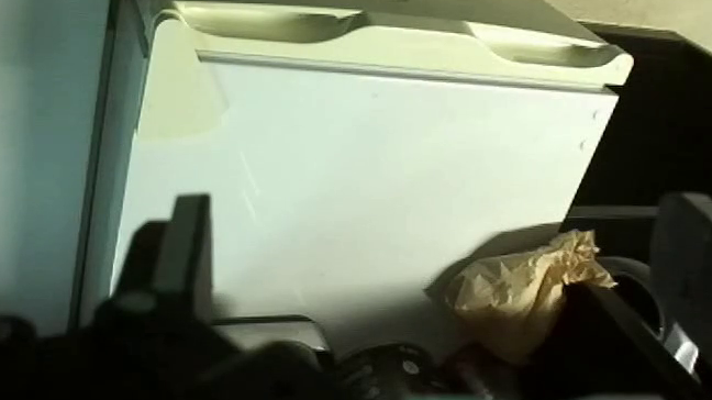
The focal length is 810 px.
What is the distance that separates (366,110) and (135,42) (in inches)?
8.65

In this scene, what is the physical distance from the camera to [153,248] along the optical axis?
0.14 meters

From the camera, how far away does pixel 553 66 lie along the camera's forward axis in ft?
2.58

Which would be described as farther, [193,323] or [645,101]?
[645,101]

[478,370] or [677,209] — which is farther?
[478,370]

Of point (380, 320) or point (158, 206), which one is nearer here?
point (158, 206)

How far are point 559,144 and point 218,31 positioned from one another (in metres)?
0.38

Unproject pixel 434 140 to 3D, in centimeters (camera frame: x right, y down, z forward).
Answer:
(7.6, -5.9, 79.7)

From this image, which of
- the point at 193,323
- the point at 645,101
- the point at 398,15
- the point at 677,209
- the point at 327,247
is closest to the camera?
the point at 193,323

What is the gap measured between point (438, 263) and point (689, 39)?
4.455 feet

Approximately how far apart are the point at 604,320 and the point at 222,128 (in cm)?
45.1

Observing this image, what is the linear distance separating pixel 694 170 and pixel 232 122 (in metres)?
1.28

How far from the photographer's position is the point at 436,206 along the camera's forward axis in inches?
33.45

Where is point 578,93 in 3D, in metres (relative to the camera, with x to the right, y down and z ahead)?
(0.219, -0.106, 0.817)

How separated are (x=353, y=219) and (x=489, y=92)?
7.26 inches

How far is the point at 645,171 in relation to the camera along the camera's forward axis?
5.973ft

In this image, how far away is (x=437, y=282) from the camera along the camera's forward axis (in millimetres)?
917

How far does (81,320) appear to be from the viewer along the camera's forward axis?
934mm

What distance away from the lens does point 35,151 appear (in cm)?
82.0

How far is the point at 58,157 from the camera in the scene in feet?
2.73

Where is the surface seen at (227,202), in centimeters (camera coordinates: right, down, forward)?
(-12.3, 0.2, 76.6)

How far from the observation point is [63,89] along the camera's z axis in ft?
2.59

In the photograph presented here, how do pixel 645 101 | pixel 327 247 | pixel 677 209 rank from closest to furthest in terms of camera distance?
pixel 677 209 → pixel 327 247 → pixel 645 101
